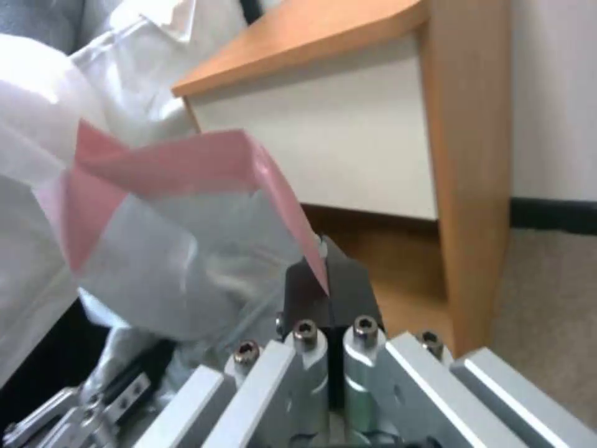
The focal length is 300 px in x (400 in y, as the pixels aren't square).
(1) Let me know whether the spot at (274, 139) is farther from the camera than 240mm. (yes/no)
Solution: yes
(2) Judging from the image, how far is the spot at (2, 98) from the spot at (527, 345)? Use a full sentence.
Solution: The vector from the spot at (2, 98) to the spot at (527, 345) has a length of 714mm.
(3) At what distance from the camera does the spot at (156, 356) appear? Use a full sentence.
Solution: The image puts the spot at (156, 356) at a depth of 214mm.
